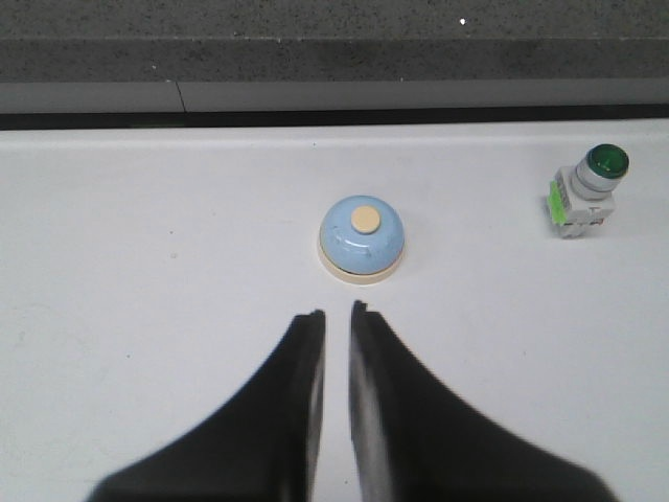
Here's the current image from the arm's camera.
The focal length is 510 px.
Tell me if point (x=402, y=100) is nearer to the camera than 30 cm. no
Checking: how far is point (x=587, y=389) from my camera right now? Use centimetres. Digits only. 33.4
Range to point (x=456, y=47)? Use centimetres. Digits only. 34.8
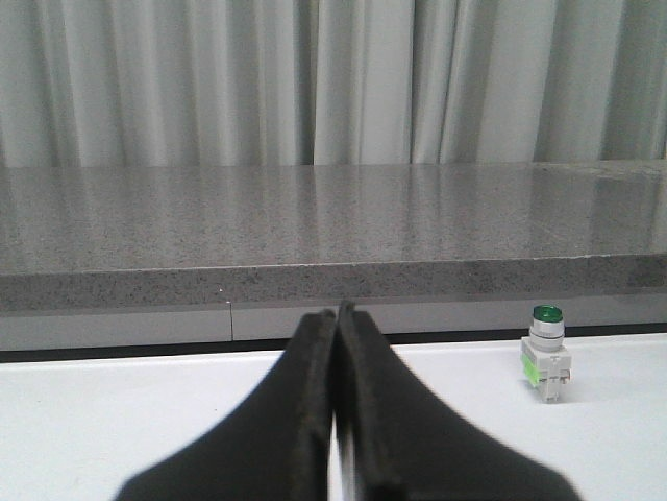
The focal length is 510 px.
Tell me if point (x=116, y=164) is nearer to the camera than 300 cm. yes
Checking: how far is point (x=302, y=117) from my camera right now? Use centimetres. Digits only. 109.9
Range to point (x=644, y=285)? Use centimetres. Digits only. 54.1
